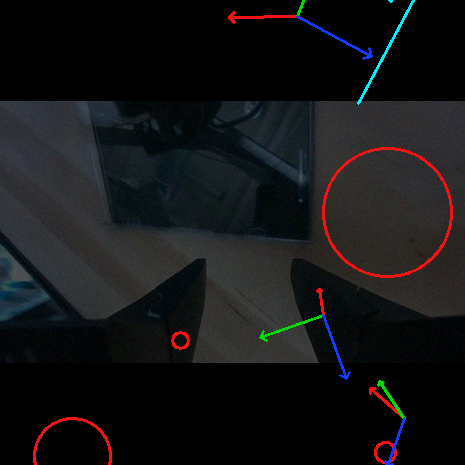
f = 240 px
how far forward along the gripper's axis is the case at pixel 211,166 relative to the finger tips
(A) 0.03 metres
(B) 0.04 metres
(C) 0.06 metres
A
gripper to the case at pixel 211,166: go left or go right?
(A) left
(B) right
A
